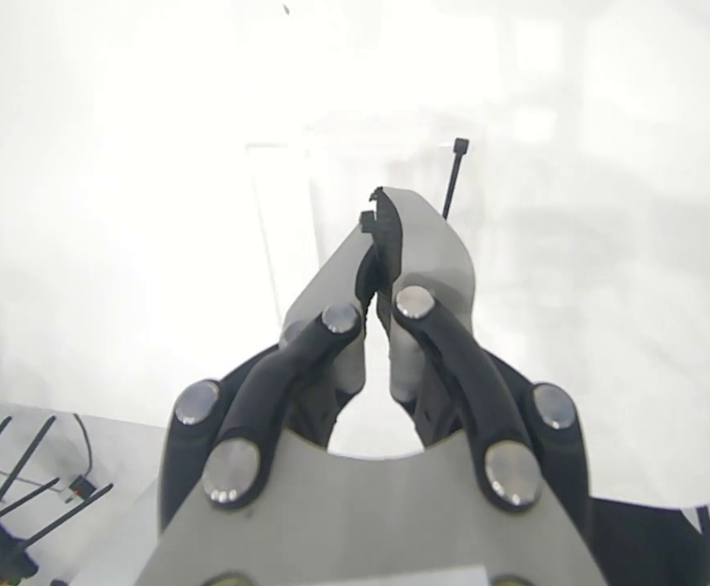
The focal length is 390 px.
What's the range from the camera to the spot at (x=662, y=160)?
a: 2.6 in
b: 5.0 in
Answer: b
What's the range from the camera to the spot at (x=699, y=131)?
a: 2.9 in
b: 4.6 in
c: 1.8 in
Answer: b
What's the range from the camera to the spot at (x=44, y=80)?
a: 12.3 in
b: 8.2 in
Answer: b
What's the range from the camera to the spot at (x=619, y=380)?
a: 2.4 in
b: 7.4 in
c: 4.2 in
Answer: b
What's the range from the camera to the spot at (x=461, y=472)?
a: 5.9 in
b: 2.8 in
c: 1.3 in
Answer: b
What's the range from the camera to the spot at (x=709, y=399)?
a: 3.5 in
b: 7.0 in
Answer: b
